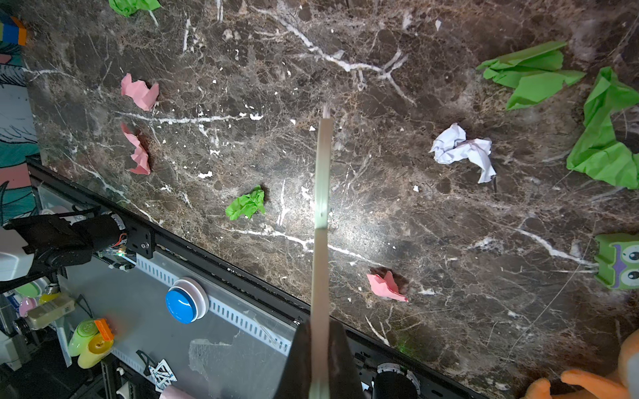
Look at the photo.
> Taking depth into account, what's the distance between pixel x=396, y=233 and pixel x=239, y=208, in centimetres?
23.3 centimetres
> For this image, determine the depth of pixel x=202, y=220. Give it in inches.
16.0 inches
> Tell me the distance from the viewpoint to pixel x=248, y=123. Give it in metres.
0.323 metres
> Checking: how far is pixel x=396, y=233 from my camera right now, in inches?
11.6 inches
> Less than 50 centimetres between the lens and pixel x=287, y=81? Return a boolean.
True
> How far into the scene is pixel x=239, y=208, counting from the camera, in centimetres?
34.9 centimetres
